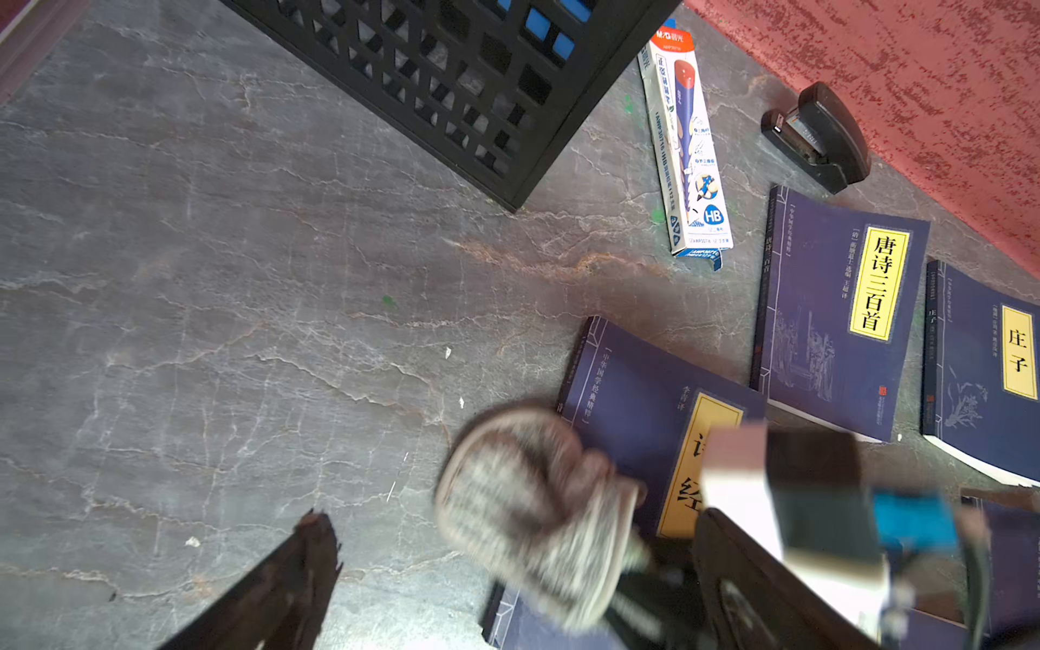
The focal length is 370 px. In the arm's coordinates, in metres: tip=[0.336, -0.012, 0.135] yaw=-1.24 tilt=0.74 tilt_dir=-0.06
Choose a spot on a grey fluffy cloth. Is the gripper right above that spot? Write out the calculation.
Grey fluffy cloth: pixel (536, 504)
Spot straight below the gripper: (447, 463)
Error right in the picture ≈ 0.042 m
Error up in the picture ≈ -0.017 m
Picture right, in the arm's axes = (cos(yaw), sin(yaw)) = (cos(-1.24), sin(-1.24)) = (0.325, -0.946)
Picture up, in the arm's axes = (-sin(yaw), cos(yaw)) = (0.946, 0.325)
Move = error right × picture right + error up × picture up = 0.042 × (0.325, -0.946) + (-0.017) × (0.946, 0.325) = (-0.002, -0.045) m
Goal = tip + move = (0.336, -0.012) + (-0.002, -0.045) = (0.334, -0.057) m
Length of the move = √((-0.002)² + (-0.045)²) = 0.045 m
Lined up (within 0.02 m)? 0.045 ≥ 0.02, so no
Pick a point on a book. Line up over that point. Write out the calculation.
Book: pixel (843, 260)
Spot straight below the gripper: (447, 463)
Error right in the picture ≈ 0.343 m
Error up in the picture ≈ 0.148 m
Picture right, in the arm's axes = (cos(yaw), sin(yaw)) = (cos(-1.24), sin(-1.24)) = (0.325, -0.946)
Picture up, in the arm's axes = (-sin(yaw), cos(yaw)) = (0.946, 0.325)
Move = error right × picture right + error up × picture up = 0.343 × (0.325, -0.946) + 0.148 × (0.946, 0.325) = (0.251, -0.276) m
Goal = tip + move = (0.336, -0.012) + (0.251, -0.276) = (0.587, -0.288) m
Length of the move = √(0.251² + (-0.276)²) = 0.373 m
Already lined up (within 0.02 m)? 0.373 ≥ 0.02, so no
